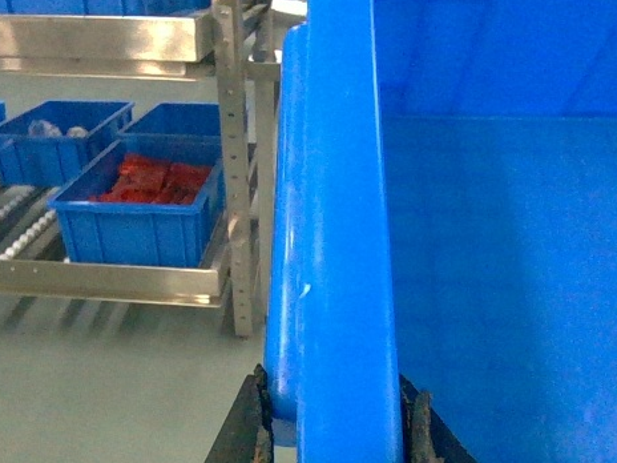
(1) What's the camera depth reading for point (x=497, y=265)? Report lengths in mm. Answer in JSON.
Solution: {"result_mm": 271}
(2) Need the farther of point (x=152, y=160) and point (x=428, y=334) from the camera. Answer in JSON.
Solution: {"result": "point (x=152, y=160)"}
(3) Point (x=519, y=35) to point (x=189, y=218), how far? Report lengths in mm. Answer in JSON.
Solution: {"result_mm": 925}
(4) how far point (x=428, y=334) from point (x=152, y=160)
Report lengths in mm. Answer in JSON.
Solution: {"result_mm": 1346}
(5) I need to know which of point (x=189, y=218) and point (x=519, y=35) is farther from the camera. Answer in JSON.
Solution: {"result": "point (x=189, y=218)"}
